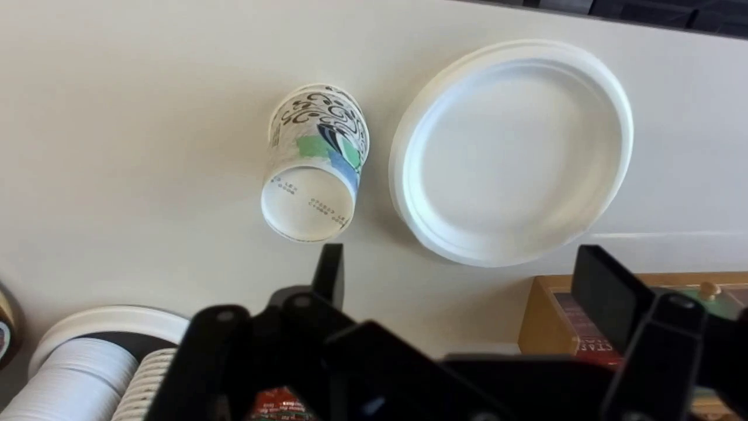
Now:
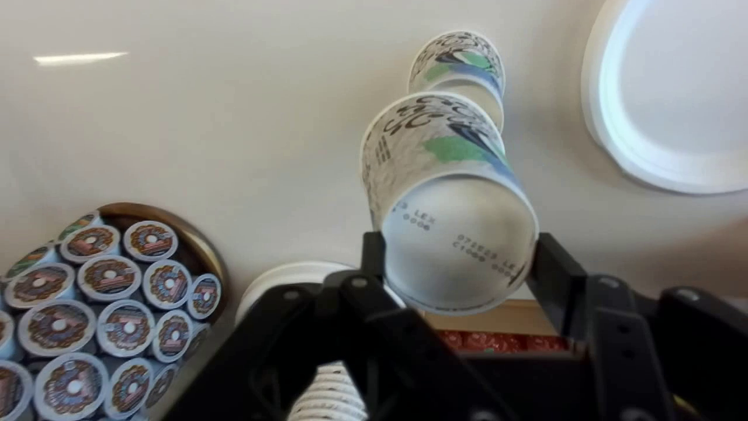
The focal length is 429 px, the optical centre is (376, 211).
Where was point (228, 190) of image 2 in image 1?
[21, 232]
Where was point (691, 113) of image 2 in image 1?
[472, 202]
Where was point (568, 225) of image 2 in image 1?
[378, 282]
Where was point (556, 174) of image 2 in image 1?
[366, 240]
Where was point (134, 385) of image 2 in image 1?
out of view
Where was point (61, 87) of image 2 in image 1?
out of view
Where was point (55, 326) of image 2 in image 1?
out of view
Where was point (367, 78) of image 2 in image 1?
[185, 139]
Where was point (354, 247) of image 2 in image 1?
[173, 294]
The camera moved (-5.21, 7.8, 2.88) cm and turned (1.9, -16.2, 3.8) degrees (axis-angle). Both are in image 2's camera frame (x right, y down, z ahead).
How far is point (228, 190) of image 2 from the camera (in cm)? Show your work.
Match in image 1: (21, 232)
Lens distortion: small
With the camera's turn undone = (21, 232) rotated by (-1.9, 16.2, -3.8) degrees = (192, 258)
Disparity in y = 258 - 190 = 68 px
Pixels from centre = 258 - 211 = 47 px
Depth = (focal length * move down - pixels from centre * move ahead) / disparity = (429 * 7.8 - 47 * 2.88) / 68 = (3346.2 - 135.36) / 68 = 3210.84 / 68 = 47.2 cm
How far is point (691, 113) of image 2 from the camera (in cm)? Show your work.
Match in image 1: (472, 202)
Lens distortion: small
With the camera's turn undone = (472, 202) rotated by (-1.9, 16.2, -3.8) degrees = (611, 205)
Disparity in y = 205 - 113 = 92 px
Pixels from centre = 205 - 211 = -6 px
Depth = (focal length * move down - pixels from centre * move ahead) / disparity = (429 * 7.8 - (-6) * 2.88) / 92 = (3346.2 - (-17.28)) / 92 = 3363.48 / 92 = 36.6 cm
